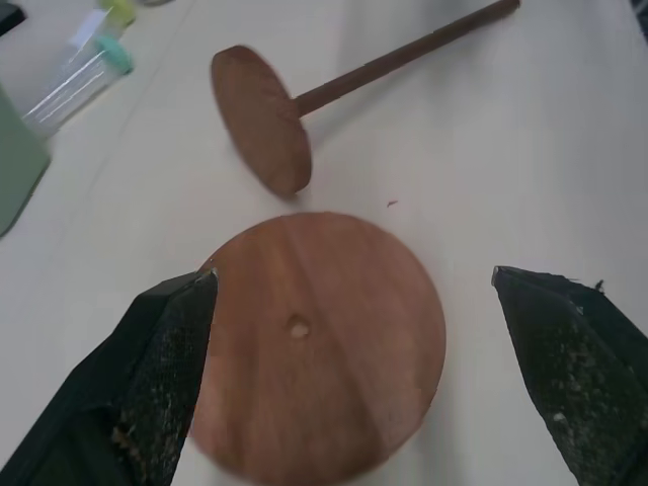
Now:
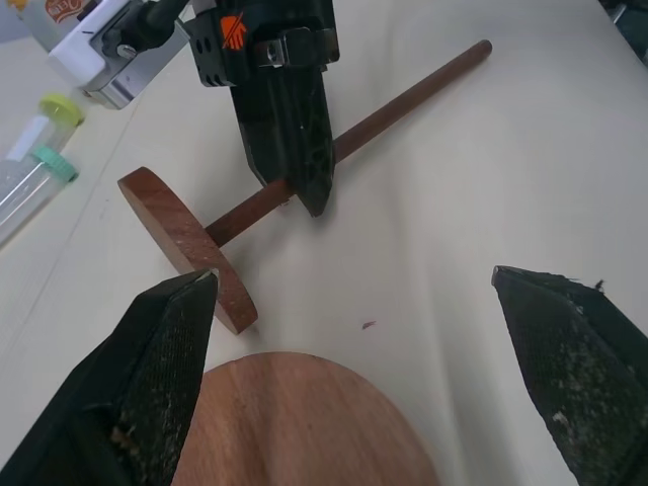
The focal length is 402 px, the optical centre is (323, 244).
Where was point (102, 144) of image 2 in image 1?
[155, 44]
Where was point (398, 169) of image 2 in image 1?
[428, 94]
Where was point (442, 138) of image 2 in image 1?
[468, 74]
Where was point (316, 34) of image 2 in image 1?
out of view
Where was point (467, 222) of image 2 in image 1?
[478, 139]
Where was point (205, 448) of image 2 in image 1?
[262, 270]
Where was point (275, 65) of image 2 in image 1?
out of view
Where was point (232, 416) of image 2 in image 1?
[284, 252]
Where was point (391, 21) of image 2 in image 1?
out of view
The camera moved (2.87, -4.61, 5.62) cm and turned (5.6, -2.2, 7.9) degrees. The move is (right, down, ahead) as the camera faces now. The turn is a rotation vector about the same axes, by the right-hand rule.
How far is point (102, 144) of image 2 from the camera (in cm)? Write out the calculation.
Match in image 1: (155, 44)
Lens distortion: small
Corrected for the turn = (155, 44) rotated by (-5.6, 2.2, -7.9) degrees = (157, 116)
Parallax in x = 157 - 102 = 55 px
Pixels from centre = 157 - 323 = -166 px
Depth = (focal length · move right - pixels from centre · move ahead) / parallax = (402 · 2.87 - (-166) · 5.62) / 55 = (1153.74 - (-932.92)) / 55 = 2086.66 / 55 = 37.9 cm
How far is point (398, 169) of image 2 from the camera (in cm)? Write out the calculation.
Match in image 1: (428, 94)
Lens distortion: small
Corrected for the turn = (428, 94) rotated by (-5.6, 2.2, -7.9) degrees = (422, 122)
Parallax in y = 122 - 169 = -47 px
Pixels from centre = 122 - 244 = -122 px
Depth = (focal length · move down - pixels from centre · move ahead) / parallax = (402 · (-4.61) - (-122) · 5.62) / (-47) = (-1853.22 - (-685.64)) / (-47) = -1167.58 / (-47) = 24.8 cm
